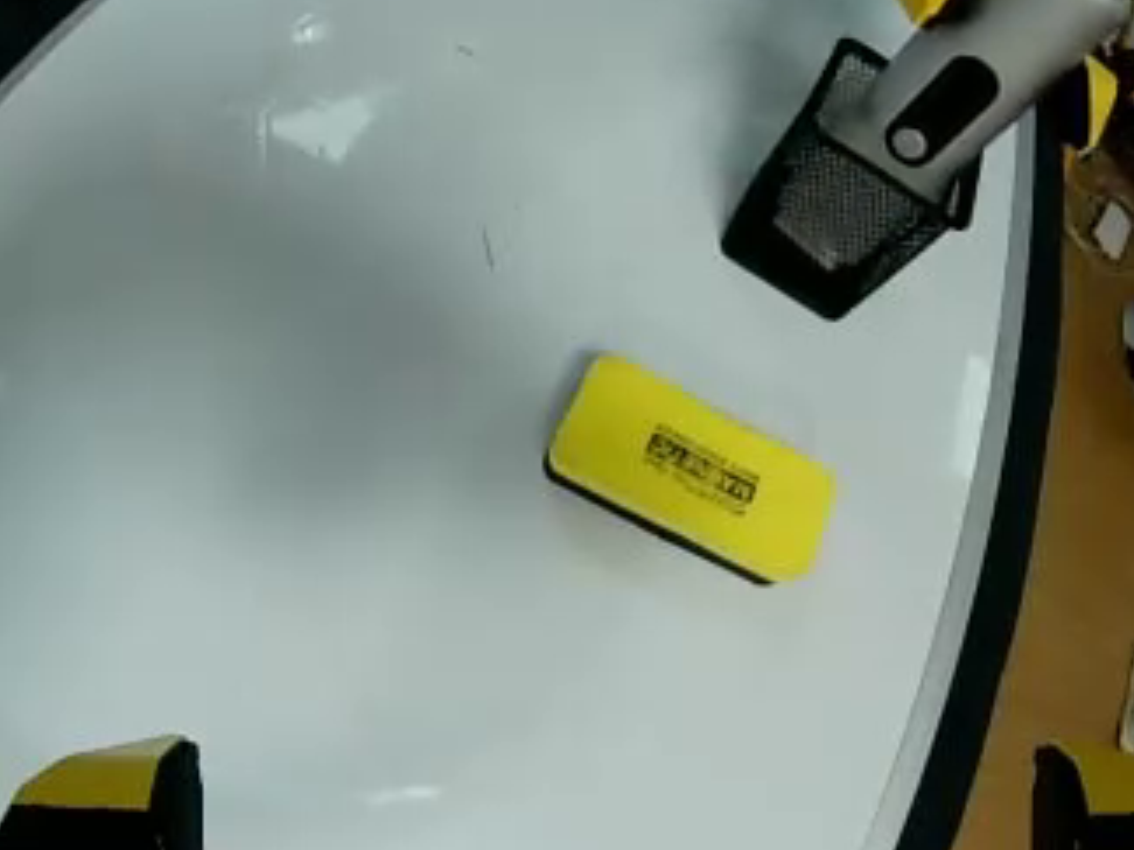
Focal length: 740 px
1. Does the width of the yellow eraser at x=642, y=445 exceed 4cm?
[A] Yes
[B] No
A
